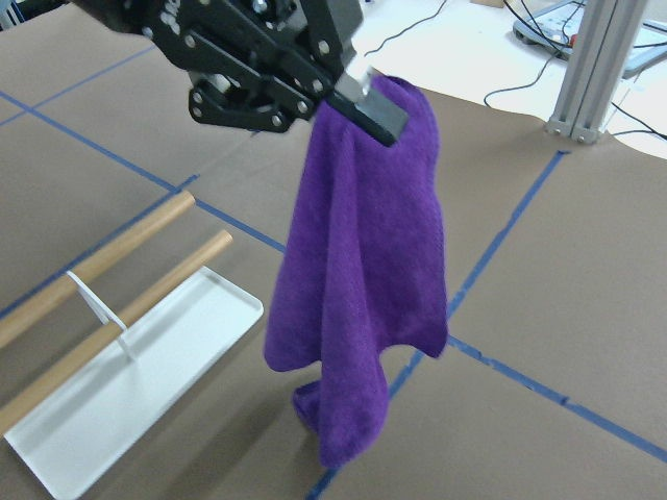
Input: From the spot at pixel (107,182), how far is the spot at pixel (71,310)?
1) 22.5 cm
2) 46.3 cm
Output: 1
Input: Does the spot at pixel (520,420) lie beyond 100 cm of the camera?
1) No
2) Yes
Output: 1
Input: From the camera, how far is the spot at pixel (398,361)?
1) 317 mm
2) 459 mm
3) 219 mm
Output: 2
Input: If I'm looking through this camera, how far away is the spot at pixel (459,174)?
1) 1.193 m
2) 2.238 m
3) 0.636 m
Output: 3
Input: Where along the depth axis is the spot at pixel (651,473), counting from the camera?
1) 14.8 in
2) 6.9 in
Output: 1
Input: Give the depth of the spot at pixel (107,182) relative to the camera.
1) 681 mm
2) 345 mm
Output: 1
